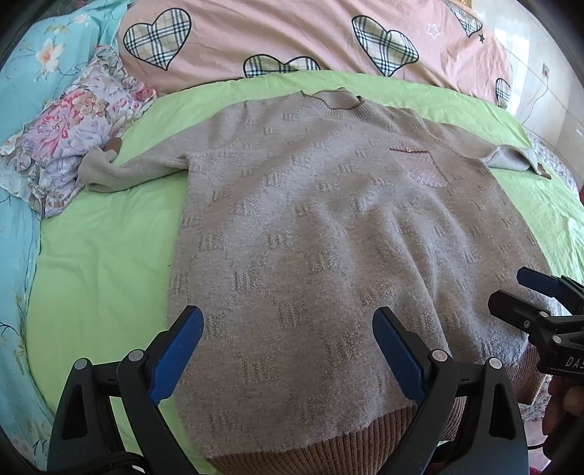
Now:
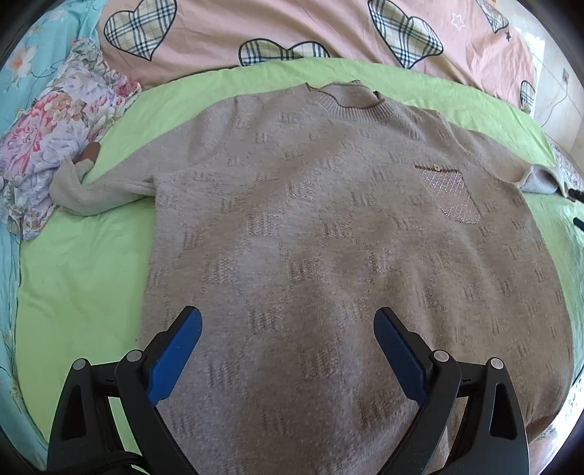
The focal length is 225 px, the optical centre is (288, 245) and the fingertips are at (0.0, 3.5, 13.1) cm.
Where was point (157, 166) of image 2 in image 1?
[182, 151]
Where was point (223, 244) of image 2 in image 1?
[246, 193]
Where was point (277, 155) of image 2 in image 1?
[281, 142]
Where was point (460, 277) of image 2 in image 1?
[430, 219]
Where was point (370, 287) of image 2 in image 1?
[356, 220]
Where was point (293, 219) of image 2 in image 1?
[295, 178]
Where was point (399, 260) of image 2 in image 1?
[377, 205]
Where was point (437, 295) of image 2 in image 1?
[410, 226]
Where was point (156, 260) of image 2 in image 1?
[189, 210]
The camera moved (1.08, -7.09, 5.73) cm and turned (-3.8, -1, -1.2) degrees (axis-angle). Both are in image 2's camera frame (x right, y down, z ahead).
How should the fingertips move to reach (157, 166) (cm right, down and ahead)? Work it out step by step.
In image 1: (182, 151)
Lens distortion: too large to triangulate
Depth ≈ 25.4 cm
Right of the camera ≈ -17.8 cm
Down from the camera ≈ -10.7 cm
Offset = (right, down, depth) − fingertips = (-17.8, -10.7, 25.4) − (0.0, 3.5, 13.1) = (-17.8, -14.2, 12.3) cm
Between the fingers? no
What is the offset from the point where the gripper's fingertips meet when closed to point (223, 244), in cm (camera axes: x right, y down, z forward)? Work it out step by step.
In image 1: (246, 193)
Lens distortion: small
Without the rotation = (246, 193) rotated by (3.8, 1, 1.2) degrees = (251, 176)
Shift in y = 176 − 244 = -68 px
Pixels from centre = 176 − 245 = -69 px
Depth = (focal length × move down − pixels from centre × move ahead) ÷ shift = (225 × (-7.09) − (-69) × 5.73) ÷ (-68) = (-1595.25 − (-395.37)) ÷ (-68) = -1199.88 ÷ (-68) = 17.6 cm
Right of the camera = (x − centre x) × depth ÷ focal length = (223 − 288) × 17.6 ÷ 225 = -5.1 cm
Down from the camera = (y − centre y) × depth ÷ focal length = (244 − 245) × 17.6 ÷ 225 = -0.1 cm
Offset = (right, down, depth) − fingertips = (-5.1, -0.1, 17.6) − (0.0, 3.5, 13.1) = (-5.1, -3.6, 4.5) cm
Between the fingers? no
